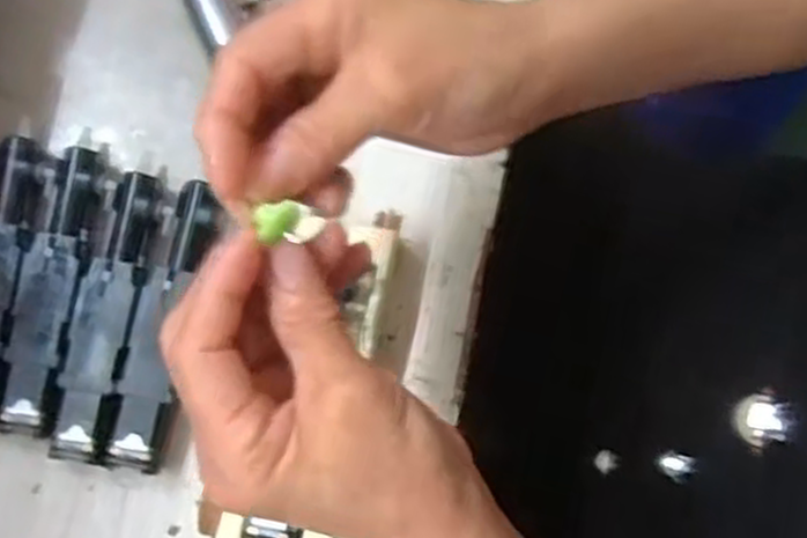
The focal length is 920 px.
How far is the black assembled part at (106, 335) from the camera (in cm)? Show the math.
Edge pixels: (139, 172), (66, 456)
Physical size ≈ 12.3 cm
Size in pixels = √((139 - 66)² + (456 - 172)²) = 293 px
Distance from the camera = focal length × physical size / size in pixels = 920 × 12.3 / 293 = 38.6 cm
